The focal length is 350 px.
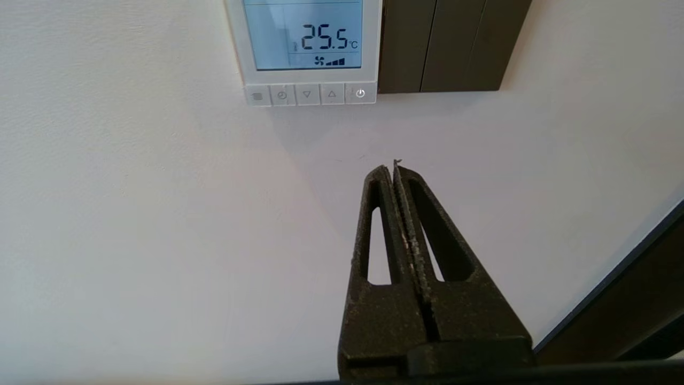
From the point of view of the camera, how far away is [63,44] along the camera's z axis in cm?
20.8

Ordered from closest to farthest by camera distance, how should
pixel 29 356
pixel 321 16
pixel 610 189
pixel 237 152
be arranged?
pixel 321 16 < pixel 237 152 < pixel 610 189 < pixel 29 356

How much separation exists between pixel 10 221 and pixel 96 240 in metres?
0.067

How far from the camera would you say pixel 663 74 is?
0.793 feet

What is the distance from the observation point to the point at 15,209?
0.301 meters

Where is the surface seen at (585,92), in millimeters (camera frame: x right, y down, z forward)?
(176, -75, 248)

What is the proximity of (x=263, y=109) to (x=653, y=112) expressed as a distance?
0.298m

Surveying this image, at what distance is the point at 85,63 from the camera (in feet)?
0.711

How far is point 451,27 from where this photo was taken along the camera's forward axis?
0.651ft

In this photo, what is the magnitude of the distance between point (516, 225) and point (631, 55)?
176 millimetres

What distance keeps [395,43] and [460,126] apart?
3.59 inches

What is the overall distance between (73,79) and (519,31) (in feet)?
0.930

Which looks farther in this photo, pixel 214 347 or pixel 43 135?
pixel 214 347

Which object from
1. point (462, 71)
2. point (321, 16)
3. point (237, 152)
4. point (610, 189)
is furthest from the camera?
point (610, 189)

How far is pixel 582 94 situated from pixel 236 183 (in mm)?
278

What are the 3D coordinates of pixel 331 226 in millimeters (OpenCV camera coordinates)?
(-13, 32, 341)

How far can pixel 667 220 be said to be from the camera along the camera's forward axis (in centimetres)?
35.5

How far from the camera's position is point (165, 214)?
320 millimetres

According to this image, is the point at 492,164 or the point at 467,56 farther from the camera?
the point at 492,164

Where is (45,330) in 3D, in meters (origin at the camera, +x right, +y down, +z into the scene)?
(-0.419, 0.189, 0.477)

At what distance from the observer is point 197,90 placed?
0.762 ft

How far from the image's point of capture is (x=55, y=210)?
0.308 m

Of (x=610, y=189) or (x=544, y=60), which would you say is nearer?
(x=544, y=60)
